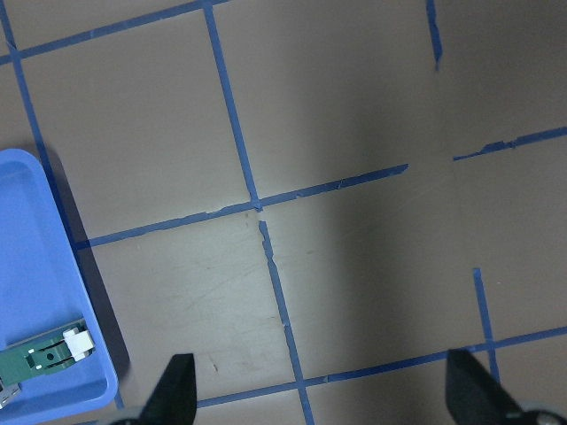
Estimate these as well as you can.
Q: Please tell me the depth of point (294, 162) as seen from the camera. Tell me briefly.
A: Approximately 488 mm.
Q: What's the range from the camera to point (518, 57)? Tell me briefly.
A: Approximately 461 mm.
Q: How far into the scene is point (123, 334), counting from the camera? Answer in a sentence.
A: It's 528 mm away.
Q: For this image, determine the depth of point (288, 158). Tell me briefly.
A: 488 mm or so.
Q: Give the depth of point (530, 379) relative to the camera. Tell me briefly.
A: 513 mm.
